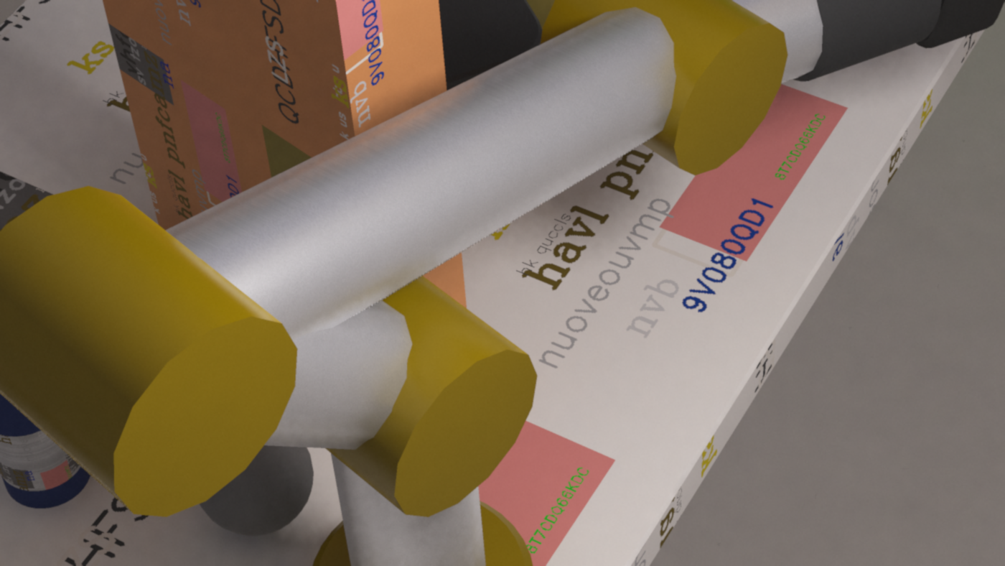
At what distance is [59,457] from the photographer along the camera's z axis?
1.032 meters

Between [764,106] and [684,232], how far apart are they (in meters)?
0.152

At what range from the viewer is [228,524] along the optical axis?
101.1 centimetres

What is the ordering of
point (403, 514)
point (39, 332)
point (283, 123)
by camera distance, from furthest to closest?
point (283, 123), point (403, 514), point (39, 332)

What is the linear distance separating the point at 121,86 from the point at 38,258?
55.0 centimetres

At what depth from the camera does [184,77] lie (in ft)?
3.336

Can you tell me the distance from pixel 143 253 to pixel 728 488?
131.8cm

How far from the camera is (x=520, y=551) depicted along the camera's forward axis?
0.984m

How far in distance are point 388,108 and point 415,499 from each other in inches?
7.46

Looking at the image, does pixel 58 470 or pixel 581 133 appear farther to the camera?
pixel 58 470

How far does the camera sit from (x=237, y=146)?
102.2cm

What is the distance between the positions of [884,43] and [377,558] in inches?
13.72

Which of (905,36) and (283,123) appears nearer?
(283,123)

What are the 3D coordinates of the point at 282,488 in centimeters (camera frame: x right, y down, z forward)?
(-10.2, 9.5, 100.3)

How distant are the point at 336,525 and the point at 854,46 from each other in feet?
1.097

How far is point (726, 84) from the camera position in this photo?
972mm

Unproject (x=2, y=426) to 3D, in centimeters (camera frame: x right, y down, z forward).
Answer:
(-23.1, 6.6, 100.4)

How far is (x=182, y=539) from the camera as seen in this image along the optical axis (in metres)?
1.039

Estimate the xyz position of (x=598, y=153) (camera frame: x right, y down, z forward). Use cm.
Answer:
(4.0, -5.4, 91.3)

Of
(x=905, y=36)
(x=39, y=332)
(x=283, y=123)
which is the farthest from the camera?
(x=905, y=36)

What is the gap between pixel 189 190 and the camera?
1093mm

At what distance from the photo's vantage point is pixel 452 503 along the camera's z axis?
2.844 feet
